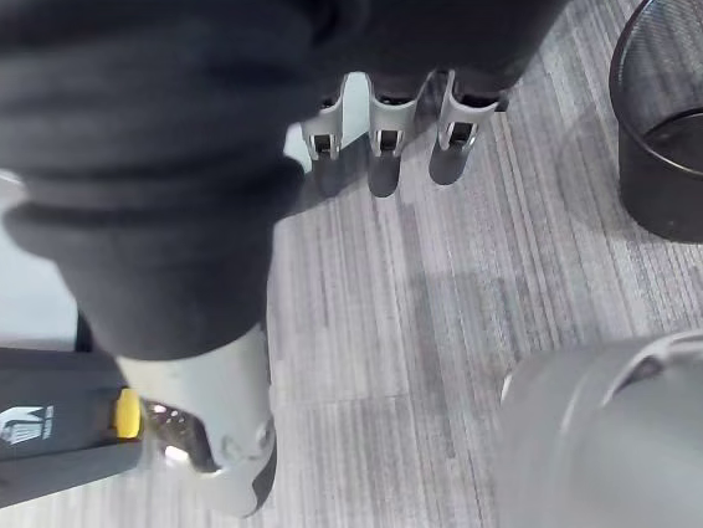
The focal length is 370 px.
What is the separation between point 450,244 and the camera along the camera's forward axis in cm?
66.9

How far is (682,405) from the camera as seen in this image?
6.98 inches

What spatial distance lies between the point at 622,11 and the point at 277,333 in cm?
82.2

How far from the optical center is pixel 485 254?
636mm

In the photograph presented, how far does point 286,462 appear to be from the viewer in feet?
2.323

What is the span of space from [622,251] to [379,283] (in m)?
0.366

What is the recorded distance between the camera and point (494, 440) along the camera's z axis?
551 mm

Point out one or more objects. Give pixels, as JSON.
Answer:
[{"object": "black mesh bin", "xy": [678, 121]}]

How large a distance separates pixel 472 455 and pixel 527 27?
60.9 cm

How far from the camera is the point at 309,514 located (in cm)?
65.5

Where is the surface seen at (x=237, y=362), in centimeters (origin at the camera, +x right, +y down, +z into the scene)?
(-1.8, 1.6, 5.9)

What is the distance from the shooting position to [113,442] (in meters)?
0.844

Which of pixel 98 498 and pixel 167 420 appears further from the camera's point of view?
pixel 98 498

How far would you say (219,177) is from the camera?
0.048m

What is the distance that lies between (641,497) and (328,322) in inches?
22.76

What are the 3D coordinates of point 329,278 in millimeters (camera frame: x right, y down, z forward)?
(-45, 32, 779)

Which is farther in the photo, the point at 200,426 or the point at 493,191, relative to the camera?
the point at 493,191

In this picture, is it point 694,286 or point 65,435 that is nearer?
point 694,286
